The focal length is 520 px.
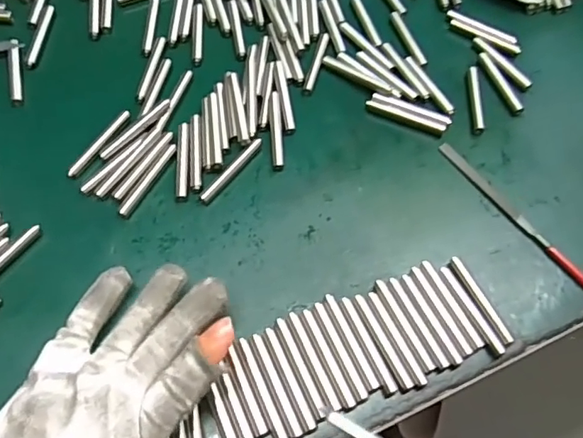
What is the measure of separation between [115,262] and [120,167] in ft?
0.21

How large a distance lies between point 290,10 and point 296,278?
0.732ft

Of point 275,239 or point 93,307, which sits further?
point 275,239

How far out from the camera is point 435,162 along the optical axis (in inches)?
14.00

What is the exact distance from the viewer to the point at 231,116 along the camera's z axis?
1.188 ft

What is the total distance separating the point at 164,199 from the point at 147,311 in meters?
0.09

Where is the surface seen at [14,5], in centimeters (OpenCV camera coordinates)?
(-21.6, -16.7, 41.6)

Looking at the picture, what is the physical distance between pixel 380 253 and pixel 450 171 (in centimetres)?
8.2

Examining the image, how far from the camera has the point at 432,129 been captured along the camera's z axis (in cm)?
36.5

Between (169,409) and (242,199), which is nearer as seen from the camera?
(169,409)

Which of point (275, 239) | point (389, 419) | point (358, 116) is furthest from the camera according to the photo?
point (358, 116)

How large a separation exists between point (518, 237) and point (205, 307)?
0.651ft

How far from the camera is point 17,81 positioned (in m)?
0.38

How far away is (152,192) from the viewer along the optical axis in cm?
34.1

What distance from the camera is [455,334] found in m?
0.30

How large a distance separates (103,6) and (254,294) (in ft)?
0.88

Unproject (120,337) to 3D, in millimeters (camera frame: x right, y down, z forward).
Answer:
(-88, 61, 276)

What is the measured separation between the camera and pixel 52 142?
0.36 metres

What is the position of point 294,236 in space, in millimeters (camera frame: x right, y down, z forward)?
(3, 11, 330)

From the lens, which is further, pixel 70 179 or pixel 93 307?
pixel 70 179

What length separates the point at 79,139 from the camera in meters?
0.36

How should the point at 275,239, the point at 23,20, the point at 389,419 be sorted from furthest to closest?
the point at 23,20, the point at 275,239, the point at 389,419

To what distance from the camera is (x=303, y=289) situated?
313 mm
